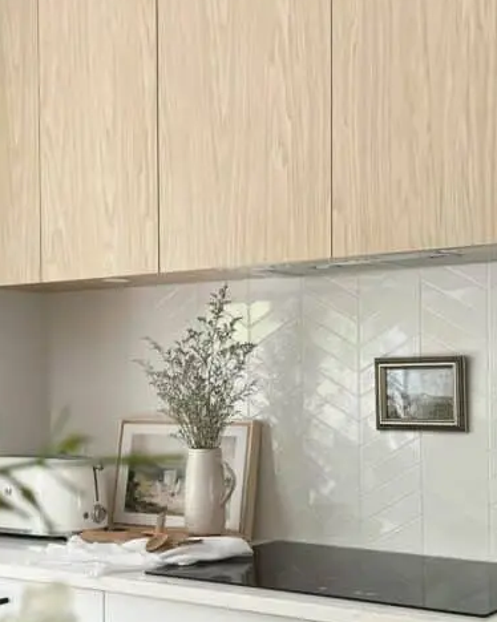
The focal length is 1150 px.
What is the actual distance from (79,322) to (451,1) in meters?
1.44

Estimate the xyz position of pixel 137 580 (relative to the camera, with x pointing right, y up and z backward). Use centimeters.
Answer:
(-22, -53, -224)

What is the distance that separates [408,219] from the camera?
2.22 meters

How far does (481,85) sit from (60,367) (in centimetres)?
154

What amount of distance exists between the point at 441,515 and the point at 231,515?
52cm

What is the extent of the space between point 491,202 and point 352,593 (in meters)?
0.75

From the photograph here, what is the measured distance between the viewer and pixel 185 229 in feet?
8.29

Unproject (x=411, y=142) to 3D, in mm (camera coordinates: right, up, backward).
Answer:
(309, 319, -2217)

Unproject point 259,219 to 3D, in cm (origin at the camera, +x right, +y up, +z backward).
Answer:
(2, 19, -241)

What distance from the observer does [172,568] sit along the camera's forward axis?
2.34 m

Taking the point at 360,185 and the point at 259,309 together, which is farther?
the point at 259,309

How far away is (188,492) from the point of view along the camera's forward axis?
2644mm

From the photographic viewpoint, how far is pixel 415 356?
2546 mm

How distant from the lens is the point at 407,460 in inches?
100

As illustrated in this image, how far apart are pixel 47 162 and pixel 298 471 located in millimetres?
961

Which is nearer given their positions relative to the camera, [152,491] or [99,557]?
[99,557]

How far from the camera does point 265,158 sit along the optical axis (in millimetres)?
2410

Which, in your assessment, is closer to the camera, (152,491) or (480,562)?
(480,562)

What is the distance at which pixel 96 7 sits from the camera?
2716 millimetres

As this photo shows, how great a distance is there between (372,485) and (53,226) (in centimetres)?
98

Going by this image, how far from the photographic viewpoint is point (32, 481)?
2.76 metres
